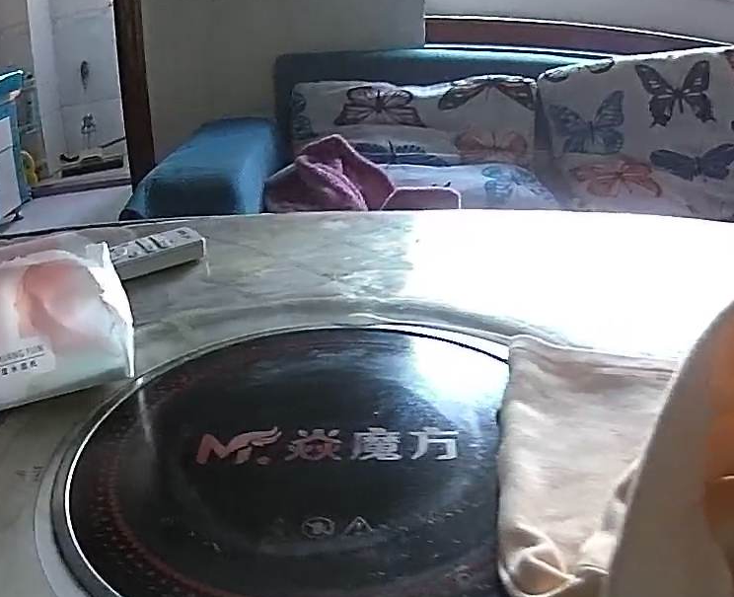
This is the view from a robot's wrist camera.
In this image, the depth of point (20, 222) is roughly 313.8 centimetres.
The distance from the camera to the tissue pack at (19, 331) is 32.0 centimetres.
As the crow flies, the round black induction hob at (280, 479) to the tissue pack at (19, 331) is 14.8 centimetres.
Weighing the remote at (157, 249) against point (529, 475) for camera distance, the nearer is point (529, 475).
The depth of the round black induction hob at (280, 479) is 28.5 centimetres.
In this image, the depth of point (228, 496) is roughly 27.5 centimetres.
